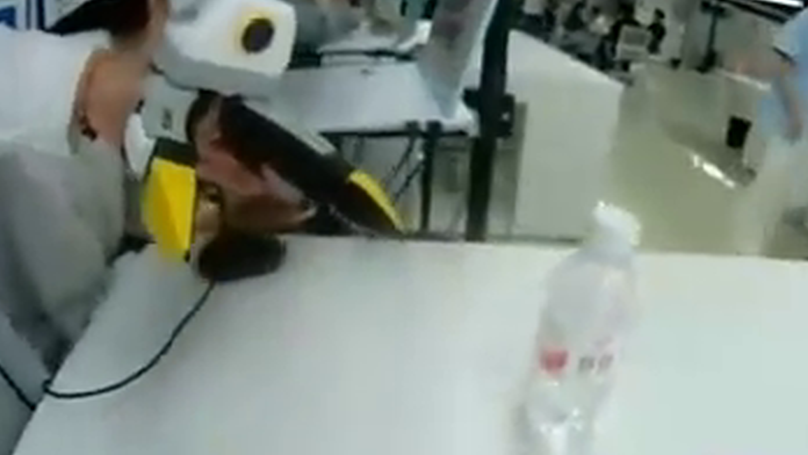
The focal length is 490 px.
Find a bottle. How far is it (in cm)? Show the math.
Location: (588, 309)
Opposite edges: (541, 312), (625, 331)
Size in pixels = √((625 - 541)² + (331 - 312)²) = 86 px
Actual size ≈ 5.5 cm
Depth = focal length × actual size / size in pixels = 490 × 5.5 / 86 = 31.3 cm
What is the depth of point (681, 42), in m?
4.547
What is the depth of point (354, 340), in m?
0.425
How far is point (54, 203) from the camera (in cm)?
45.3
